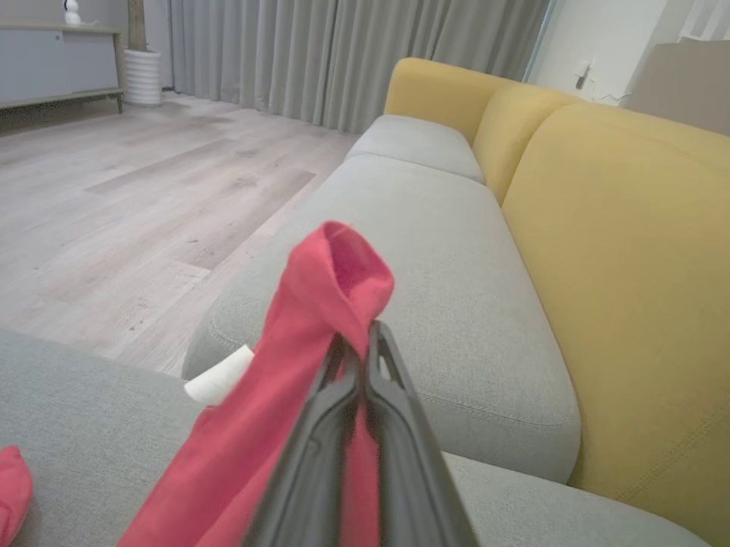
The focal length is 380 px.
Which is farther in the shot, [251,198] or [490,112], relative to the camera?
[490,112]

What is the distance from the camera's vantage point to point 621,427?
457 millimetres

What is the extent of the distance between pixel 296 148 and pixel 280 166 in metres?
0.483

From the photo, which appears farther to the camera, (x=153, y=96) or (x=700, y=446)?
(x=153, y=96)

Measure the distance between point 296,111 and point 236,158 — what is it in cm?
147.4

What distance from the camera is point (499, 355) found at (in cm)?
52.5

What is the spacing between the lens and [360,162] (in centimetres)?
124.8

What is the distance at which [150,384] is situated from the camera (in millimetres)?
363

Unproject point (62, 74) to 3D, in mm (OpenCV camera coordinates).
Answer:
(-1658, -1094, 2045)

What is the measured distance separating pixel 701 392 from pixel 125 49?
3486mm

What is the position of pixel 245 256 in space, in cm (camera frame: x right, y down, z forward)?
(-41.2, -5.8, 129.8)

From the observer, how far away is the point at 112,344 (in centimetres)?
85.3

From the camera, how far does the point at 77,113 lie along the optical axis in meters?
2.374

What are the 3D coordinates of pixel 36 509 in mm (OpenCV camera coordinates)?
(-226, 161, 231)

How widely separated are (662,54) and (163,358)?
170.7 cm

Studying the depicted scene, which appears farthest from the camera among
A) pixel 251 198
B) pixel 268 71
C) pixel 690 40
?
pixel 268 71

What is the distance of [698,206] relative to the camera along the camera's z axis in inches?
18.47

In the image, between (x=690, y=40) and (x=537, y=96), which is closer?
(x=690, y=40)

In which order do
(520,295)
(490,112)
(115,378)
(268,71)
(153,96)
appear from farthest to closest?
(268,71), (153,96), (490,112), (520,295), (115,378)

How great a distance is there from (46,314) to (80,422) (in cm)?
80.8

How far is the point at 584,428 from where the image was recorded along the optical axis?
51.4cm

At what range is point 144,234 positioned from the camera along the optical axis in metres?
1.299

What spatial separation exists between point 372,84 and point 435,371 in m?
3.264
